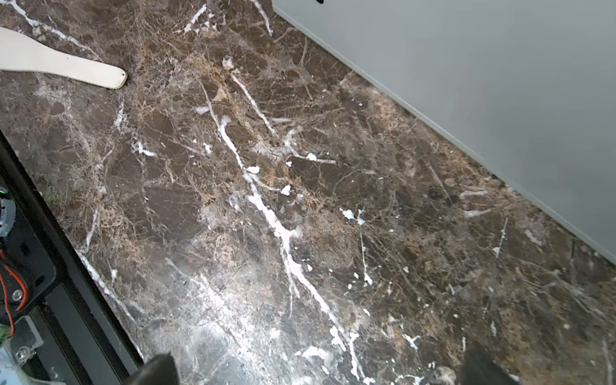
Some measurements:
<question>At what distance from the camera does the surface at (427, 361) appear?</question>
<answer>23.3 centimeters</answer>
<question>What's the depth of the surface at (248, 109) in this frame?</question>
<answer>30.8 centimeters</answer>
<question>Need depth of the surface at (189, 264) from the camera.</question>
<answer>27.9 centimeters</answer>
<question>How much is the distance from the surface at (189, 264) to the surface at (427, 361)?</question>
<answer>22.2 centimeters</answer>
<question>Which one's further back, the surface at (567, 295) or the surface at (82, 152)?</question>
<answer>the surface at (82, 152)</answer>
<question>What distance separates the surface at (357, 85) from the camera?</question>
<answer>29.9 centimeters</answer>
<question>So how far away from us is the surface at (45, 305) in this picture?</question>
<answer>29.1 centimeters</answer>
